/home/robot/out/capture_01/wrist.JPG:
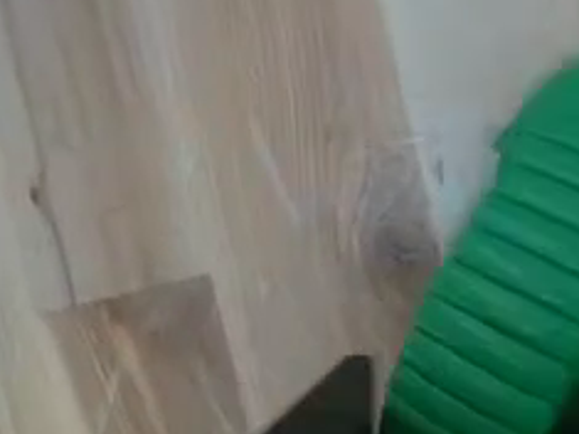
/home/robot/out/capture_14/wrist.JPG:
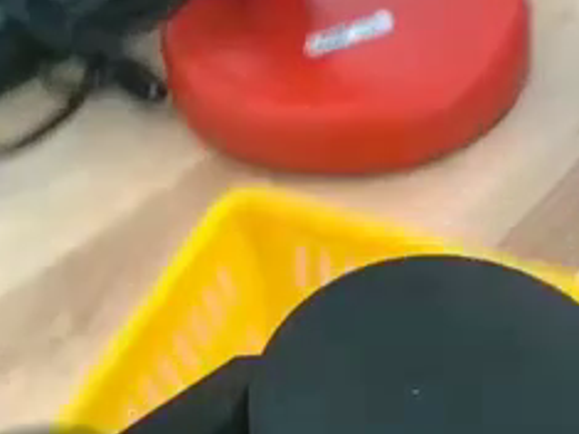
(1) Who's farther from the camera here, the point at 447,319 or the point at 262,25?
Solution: The point at 262,25.
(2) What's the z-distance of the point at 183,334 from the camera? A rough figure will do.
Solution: 20 cm.
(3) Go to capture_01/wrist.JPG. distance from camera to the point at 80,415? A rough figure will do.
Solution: 16 cm.
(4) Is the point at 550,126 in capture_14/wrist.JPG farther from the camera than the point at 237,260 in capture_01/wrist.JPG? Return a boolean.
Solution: True
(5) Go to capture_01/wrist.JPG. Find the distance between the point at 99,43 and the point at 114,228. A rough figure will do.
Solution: 3 cm.
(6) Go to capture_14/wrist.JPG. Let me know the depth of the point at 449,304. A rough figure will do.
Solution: 10 cm.
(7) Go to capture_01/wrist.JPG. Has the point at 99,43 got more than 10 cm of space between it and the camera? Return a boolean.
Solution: True
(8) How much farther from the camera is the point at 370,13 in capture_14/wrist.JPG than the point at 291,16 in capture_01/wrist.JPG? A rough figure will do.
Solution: 17 cm.
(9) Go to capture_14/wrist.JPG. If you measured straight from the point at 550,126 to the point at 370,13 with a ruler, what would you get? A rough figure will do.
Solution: 8 cm.
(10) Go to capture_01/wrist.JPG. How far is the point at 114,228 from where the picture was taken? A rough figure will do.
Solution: 16 cm.
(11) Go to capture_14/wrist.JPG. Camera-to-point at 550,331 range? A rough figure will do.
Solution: 9 cm.
